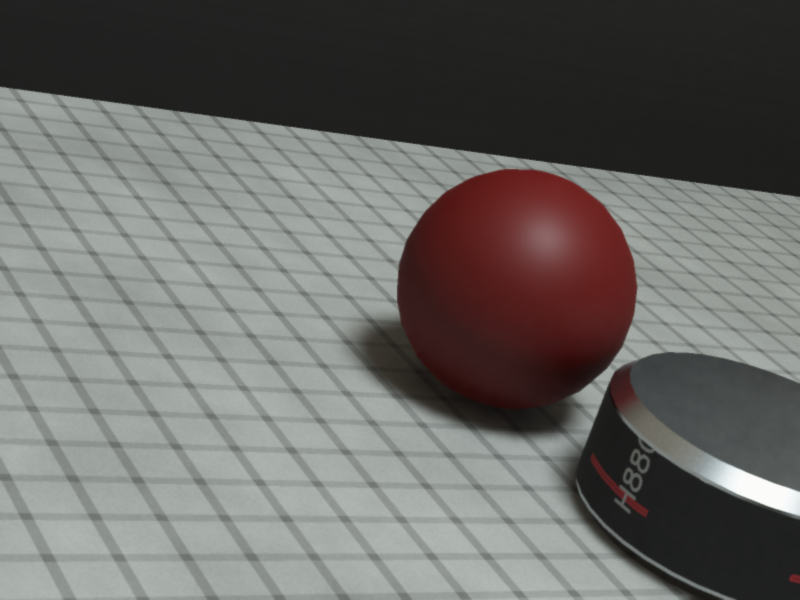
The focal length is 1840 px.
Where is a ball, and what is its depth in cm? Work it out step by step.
Location: (516, 288)
Edge pixels: (397, 289), (636, 289)
Size in pixels = 636 - 397 = 239 px
Actual size ≈ 6.5 cm
Distance = focal length * actual size / size in pixels = 1840 * 6.5 / 239 = 50.0 cm
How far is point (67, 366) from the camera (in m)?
0.46
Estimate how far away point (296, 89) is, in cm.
81.2
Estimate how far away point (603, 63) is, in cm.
88.3
